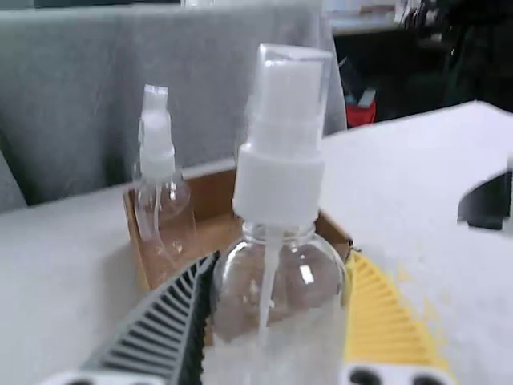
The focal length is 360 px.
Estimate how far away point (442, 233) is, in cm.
35.8
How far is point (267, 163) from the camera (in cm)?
9.3
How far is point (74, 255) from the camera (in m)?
0.368
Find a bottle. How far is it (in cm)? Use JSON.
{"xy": [164, 212], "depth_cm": 27.9}
